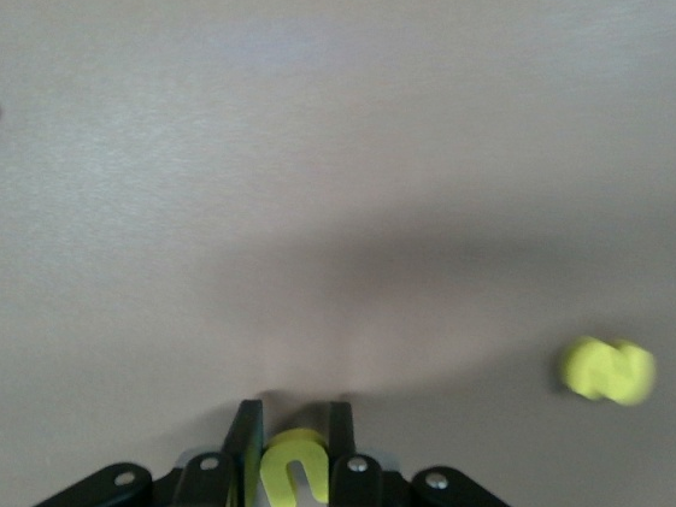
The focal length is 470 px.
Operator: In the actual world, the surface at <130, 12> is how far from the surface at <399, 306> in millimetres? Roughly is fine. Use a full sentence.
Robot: The Euclidean distance from the surface at <130, 12> to the surface at <399, 306> measures 133 mm.
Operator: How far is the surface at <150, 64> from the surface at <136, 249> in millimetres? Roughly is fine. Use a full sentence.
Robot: The real-world distance between the surface at <150, 64> and the surface at <136, 249> is approximately 62 mm.
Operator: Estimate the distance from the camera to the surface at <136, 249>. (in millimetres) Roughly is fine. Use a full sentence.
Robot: The camera sees the surface at <136, 249> at a depth of 160 mm.
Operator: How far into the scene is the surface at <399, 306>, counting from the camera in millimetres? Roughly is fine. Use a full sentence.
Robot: Along the camera's viewing axis, the surface at <399, 306> is 163 mm out.
